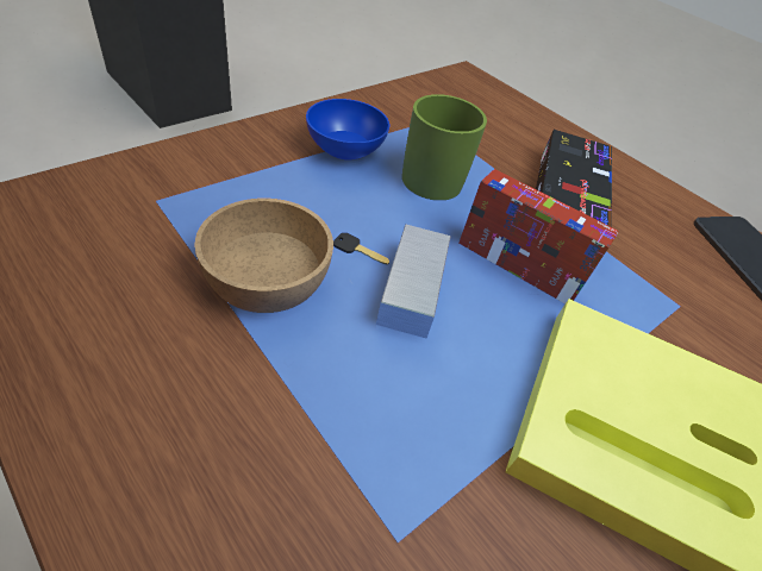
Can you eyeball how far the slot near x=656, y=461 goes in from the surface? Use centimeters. Approximately 2.0 centimetres.
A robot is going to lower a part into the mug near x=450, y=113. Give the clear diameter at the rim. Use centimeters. Approximately 6.8 centimetres.
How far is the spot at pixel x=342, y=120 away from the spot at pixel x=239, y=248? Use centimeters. Approximately 22.9 centimetres.
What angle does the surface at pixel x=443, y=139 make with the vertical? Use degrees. Approximately 0°.
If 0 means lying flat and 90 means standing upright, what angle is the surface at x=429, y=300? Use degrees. Approximately 0°.
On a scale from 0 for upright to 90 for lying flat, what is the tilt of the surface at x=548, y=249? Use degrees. Approximately 0°.
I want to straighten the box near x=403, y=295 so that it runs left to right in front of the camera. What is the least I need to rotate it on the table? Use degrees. Approximately 77°.
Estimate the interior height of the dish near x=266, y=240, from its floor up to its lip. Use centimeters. Approximately 3.1 centimetres.
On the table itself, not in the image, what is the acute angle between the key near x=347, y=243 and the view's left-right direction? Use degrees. Approximately 29°.
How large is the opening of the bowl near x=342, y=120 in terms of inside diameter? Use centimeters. Approximately 8.7 centimetres.
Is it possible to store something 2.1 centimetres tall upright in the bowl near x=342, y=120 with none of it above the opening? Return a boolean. True
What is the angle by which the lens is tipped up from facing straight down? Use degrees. Approximately 43°.
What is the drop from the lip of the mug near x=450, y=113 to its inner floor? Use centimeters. Approximately 7.9 centimetres.
